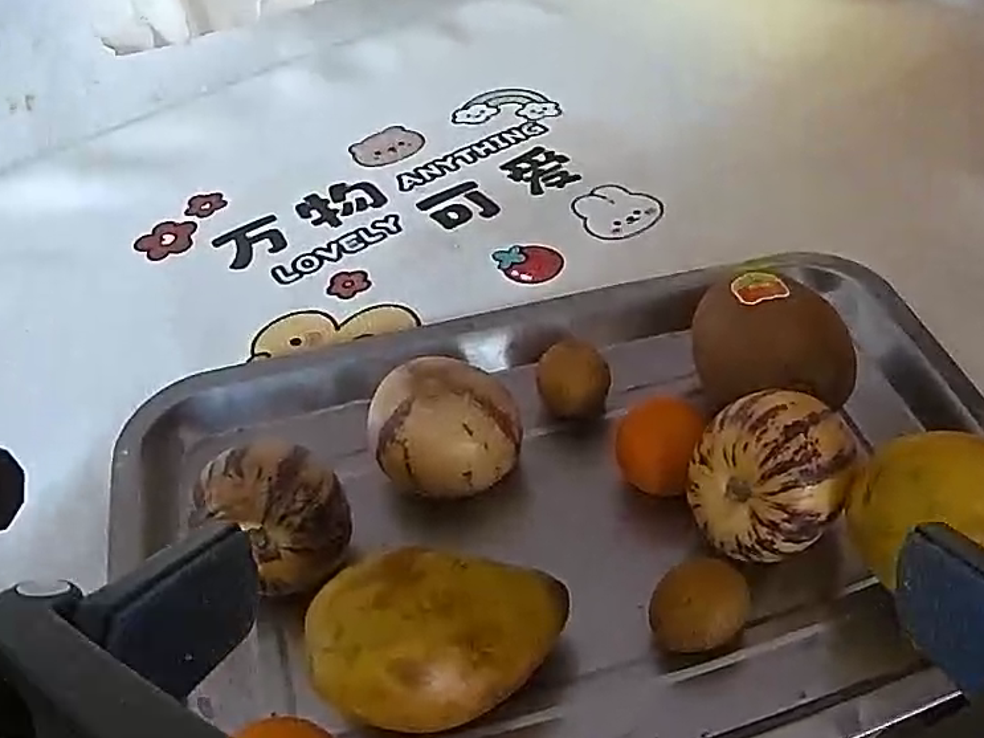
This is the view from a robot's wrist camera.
If the robot collected items in top-down order as shown in the photo, which of the striped round fruit at <775, 465> or the brown kiwi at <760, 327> would be collected later? the striped round fruit
Compared with the striped round fruit at <775, 465>, does the brown kiwi have more room between it and the photo's top edge? no
Laying a cloth over one half of the frame, left or right, which half leaves the brown kiwi covered? right
